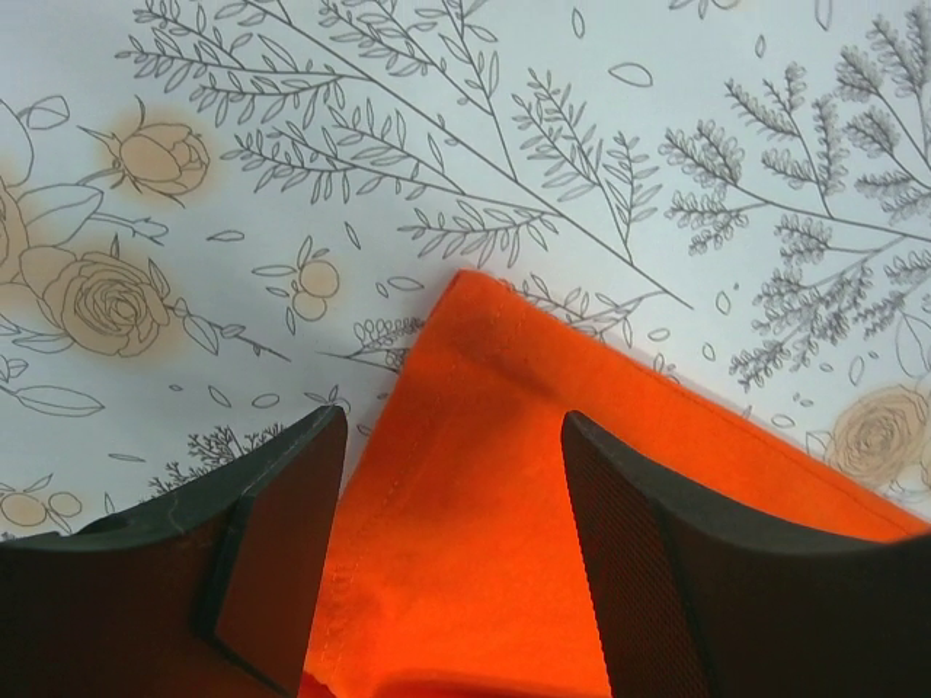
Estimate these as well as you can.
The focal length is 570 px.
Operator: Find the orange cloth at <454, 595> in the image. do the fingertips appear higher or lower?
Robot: higher
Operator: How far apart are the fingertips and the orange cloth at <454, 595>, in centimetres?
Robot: 7 cm
